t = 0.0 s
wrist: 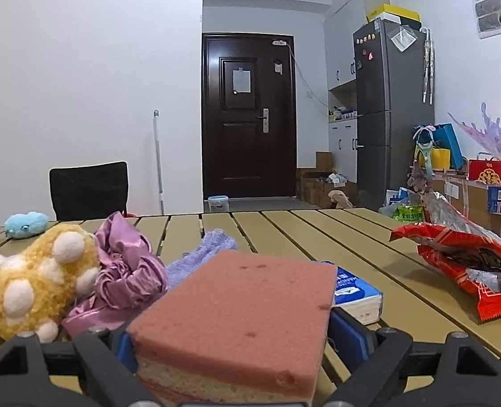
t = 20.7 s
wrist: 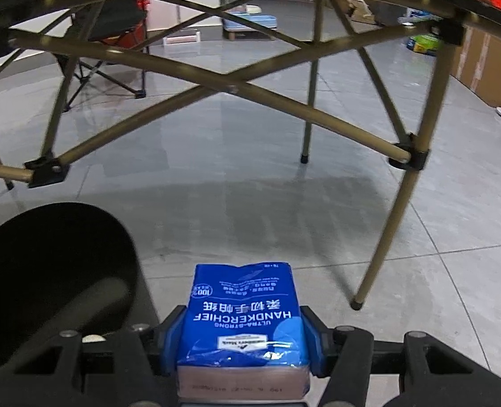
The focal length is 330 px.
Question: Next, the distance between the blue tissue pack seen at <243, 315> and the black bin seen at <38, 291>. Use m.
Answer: 0.36

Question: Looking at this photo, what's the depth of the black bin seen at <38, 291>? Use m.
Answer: 0.35

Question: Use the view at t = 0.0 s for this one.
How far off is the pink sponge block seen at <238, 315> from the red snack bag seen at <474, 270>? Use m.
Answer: 0.24

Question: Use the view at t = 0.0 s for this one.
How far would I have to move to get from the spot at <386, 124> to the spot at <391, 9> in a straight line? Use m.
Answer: 1.17

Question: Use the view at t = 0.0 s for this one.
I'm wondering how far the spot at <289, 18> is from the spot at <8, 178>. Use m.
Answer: 3.88

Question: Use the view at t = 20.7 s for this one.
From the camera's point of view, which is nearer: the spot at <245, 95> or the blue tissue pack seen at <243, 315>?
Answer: blue tissue pack seen at <243, 315>

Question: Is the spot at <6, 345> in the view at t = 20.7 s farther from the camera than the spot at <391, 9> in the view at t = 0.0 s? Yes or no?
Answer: No.

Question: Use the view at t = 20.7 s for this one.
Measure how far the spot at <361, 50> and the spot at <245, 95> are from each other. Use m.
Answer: 0.26

